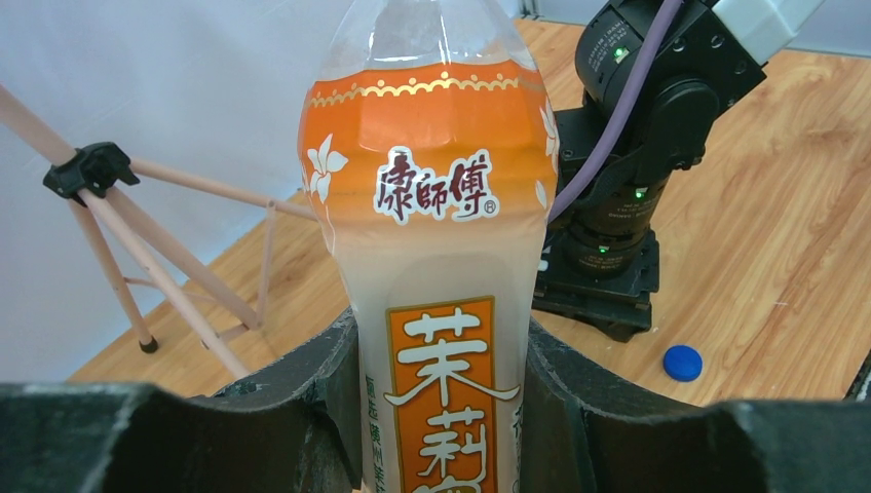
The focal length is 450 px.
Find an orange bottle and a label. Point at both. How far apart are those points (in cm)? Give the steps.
Orange bottle: at (430, 146), depth: about 7.5 cm
Label: at (446, 394), depth: about 9.3 cm
Offset in the image plane: about 4.8 cm
Depth offset = 9.3 - 7.5 = 1.8 cm
Straight-line distance = sqrt(offset in the image plane^2 + depth offset^2) = sqrt(4.8^2 + 1.8^2) = 5.1 cm
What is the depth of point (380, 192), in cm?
7.7
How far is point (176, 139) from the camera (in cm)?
60.9
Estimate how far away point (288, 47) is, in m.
0.66
